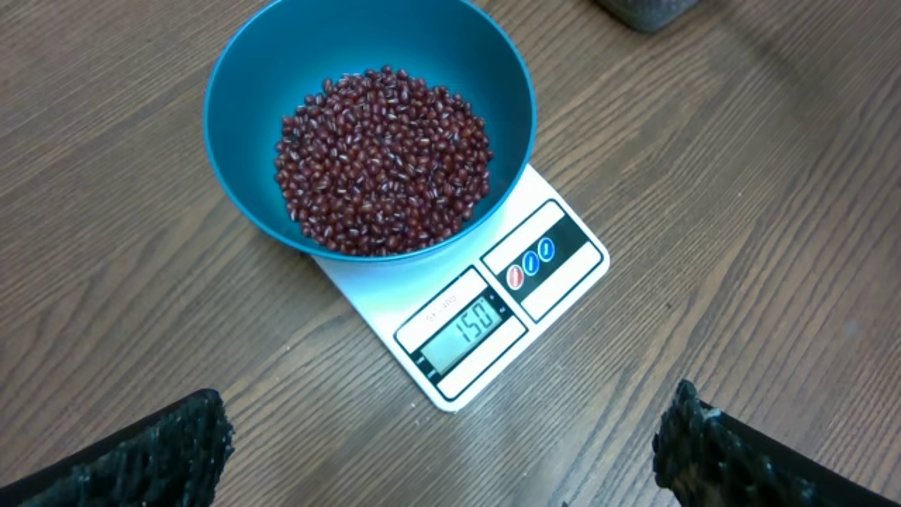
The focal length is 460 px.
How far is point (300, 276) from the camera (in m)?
0.31
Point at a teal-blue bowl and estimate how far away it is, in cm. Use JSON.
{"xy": [311, 41], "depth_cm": 27.3}
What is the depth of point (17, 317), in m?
0.29
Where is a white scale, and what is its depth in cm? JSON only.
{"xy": [458, 304], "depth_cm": 28.9}
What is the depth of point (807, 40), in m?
0.39
